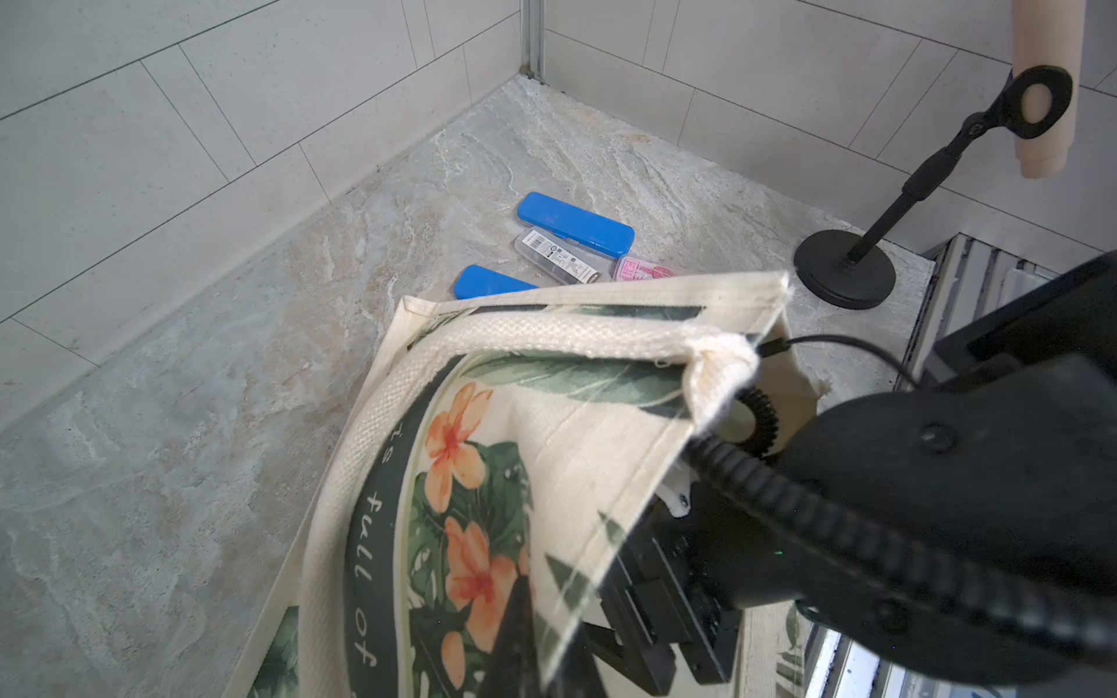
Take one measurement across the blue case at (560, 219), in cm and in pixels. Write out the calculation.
Real size ≈ 16.1 cm
Edges: (520, 204), (630, 245)
Apparent size = sqrt((630 - 520)^2 + (245 - 204)^2) = 117 px
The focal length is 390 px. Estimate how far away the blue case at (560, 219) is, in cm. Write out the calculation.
Distance from the camera = focal length * real size / apparent size = 390 * 16.1 / 117 = 53.7 cm
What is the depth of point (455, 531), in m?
0.116
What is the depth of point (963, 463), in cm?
8.5
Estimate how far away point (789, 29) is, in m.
0.511
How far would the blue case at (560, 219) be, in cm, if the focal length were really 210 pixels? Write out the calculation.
Distance from the camera = focal length * real size / apparent size = 210 * 16.1 / 117 = 28.9 cm
